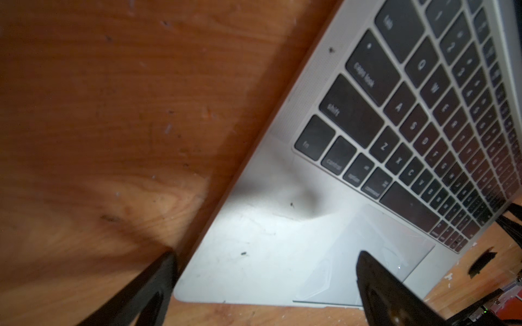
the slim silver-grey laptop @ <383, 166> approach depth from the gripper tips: 3.3 cm.
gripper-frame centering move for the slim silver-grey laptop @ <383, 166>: Right 7.1 cm, up 3.4 cm.
